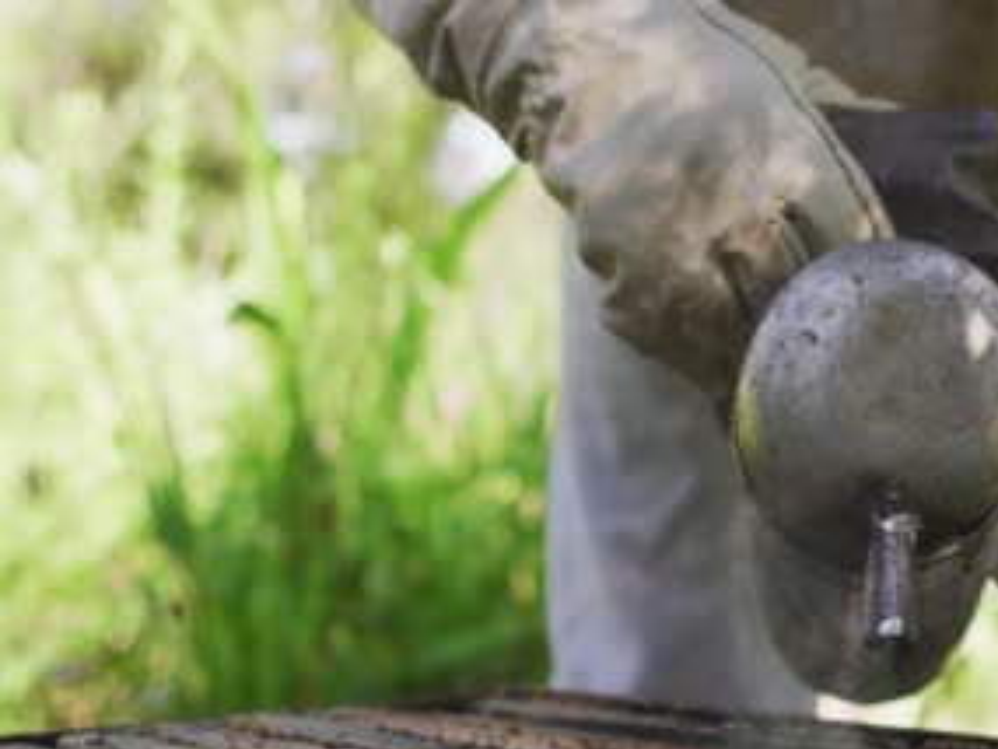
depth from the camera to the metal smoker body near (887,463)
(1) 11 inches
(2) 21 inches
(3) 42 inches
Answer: (3) 42 inches
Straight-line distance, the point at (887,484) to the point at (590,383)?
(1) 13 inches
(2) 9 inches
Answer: (1) 13 inches
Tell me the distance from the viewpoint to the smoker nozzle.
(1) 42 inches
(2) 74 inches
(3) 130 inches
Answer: (1) 42 inches
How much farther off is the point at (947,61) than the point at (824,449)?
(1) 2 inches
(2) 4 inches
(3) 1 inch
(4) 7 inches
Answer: (4) 7 inches
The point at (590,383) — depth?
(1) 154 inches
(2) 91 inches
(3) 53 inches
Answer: (3) 53 inches
